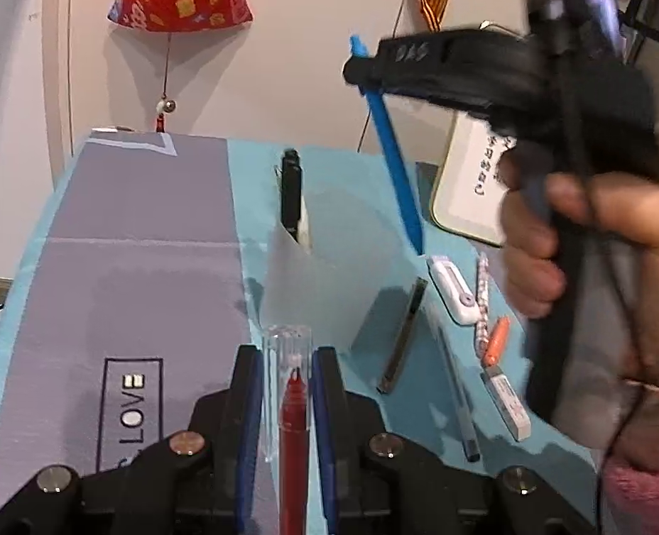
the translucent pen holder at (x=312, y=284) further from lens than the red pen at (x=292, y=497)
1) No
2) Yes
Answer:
2) Yes
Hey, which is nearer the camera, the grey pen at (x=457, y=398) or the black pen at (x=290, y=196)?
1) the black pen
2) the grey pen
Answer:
1) the black pen
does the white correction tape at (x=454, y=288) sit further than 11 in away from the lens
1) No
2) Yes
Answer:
2) Yes
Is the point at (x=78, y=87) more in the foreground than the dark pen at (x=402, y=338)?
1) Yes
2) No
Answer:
2) No
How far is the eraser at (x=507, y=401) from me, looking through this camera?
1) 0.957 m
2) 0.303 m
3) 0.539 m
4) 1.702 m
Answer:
2) 0.303 m
